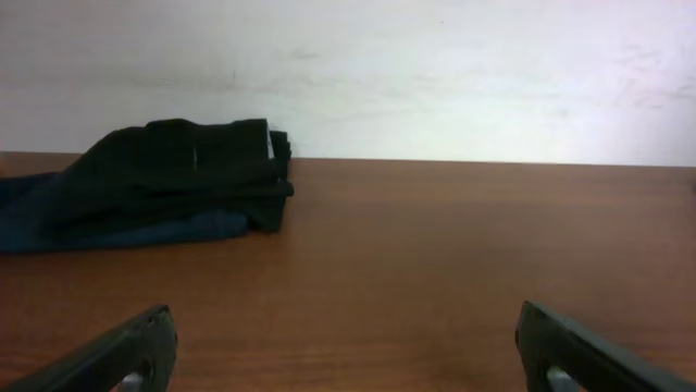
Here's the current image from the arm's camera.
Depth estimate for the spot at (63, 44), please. ~52.7 cm
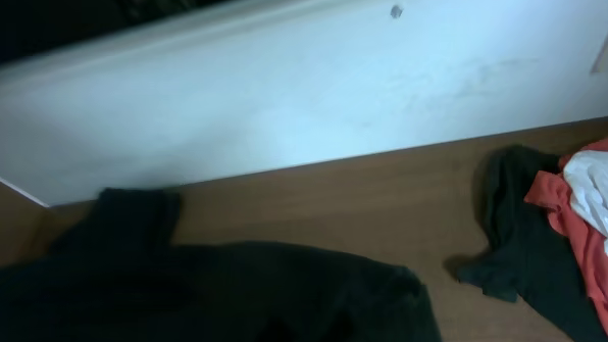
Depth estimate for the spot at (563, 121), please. ~69.7 cm
